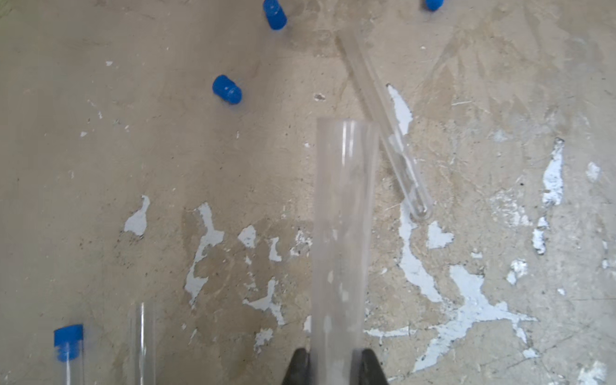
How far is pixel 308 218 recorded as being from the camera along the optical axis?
8.53 inches

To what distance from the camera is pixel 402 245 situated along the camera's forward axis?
0.632 ft

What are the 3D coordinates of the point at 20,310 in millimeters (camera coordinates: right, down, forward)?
(-228, 89, 270)

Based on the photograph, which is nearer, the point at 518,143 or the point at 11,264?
the point at 518,143

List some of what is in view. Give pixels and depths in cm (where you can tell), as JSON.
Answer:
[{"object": "clear test tube", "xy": [342, 230]}, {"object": "uncapped tube", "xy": [141, 375], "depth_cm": 22.2}, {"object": "worktop", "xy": [612, 302], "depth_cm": 15.2}]

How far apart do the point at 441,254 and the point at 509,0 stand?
18.0 cm

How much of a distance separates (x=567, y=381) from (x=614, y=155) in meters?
0.123

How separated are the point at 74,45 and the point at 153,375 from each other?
0.322m

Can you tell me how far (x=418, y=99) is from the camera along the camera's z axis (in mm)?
216

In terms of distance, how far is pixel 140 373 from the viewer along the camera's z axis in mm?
223

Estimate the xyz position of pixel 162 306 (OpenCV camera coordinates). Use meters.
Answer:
(-0.102, 0.076, 0.232)

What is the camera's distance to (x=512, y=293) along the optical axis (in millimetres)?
167

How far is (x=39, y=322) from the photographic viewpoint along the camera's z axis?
0.260 m

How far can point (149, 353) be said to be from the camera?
0.224m

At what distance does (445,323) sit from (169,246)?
19.8 cm

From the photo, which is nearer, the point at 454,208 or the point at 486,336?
the point at 486,336

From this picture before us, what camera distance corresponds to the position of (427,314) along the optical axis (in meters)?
0.178

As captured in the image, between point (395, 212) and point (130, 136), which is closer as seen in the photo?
point (395, 212)
